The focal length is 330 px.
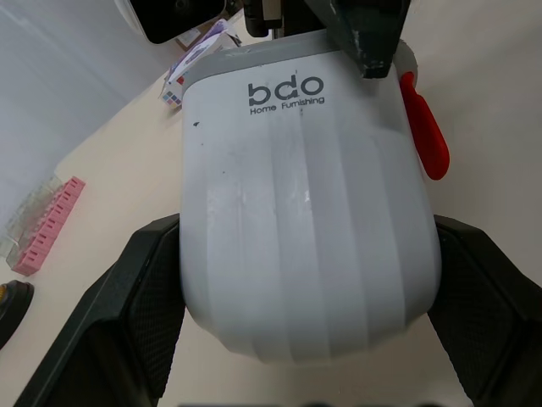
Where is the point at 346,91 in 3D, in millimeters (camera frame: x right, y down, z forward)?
(18, -27, 80)

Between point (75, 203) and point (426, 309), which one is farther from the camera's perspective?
point (75, 203)

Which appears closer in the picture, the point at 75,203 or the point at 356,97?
the point at 356,97

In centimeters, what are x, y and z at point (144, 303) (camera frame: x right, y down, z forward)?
(-2.5, 2.0, 6.4)

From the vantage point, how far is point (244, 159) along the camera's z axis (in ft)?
0.256

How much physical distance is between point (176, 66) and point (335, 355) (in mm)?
443

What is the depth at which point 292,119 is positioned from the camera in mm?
79

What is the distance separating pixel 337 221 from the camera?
2.75 inches

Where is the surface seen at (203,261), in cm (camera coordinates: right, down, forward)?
(-1.5, 1.3, 7.3)

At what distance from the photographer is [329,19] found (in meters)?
0.078

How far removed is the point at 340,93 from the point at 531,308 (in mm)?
58

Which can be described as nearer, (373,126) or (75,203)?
(373,126)

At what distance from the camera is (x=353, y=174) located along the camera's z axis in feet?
0.238

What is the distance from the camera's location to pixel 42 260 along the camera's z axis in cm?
42.8

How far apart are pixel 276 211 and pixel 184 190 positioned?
0.025 m

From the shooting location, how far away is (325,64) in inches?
3.28

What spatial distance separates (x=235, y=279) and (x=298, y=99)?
4.5 cm

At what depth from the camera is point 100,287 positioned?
0.063m

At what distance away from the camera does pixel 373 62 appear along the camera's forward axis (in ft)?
0.218

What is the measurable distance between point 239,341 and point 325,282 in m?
0.023

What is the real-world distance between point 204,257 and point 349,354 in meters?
0.038
